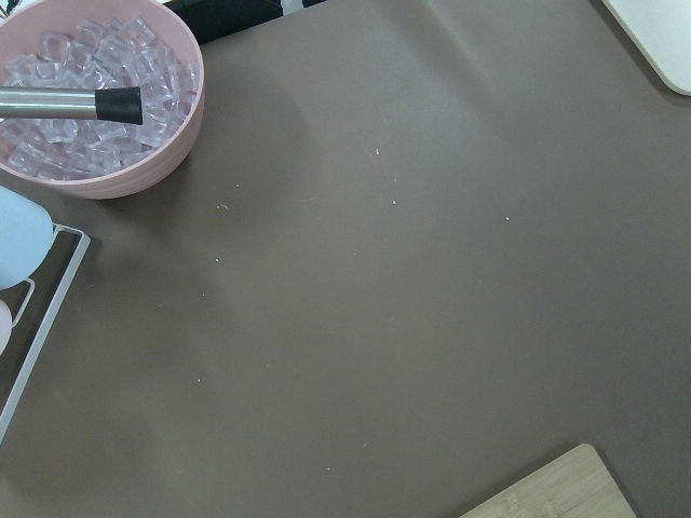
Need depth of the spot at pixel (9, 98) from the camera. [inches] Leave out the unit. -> 15.6
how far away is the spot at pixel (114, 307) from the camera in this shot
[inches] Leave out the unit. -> 17.8
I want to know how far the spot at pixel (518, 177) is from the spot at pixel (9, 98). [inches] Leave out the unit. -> 18.1
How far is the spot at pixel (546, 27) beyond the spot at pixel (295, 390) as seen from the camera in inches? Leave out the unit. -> 5.7
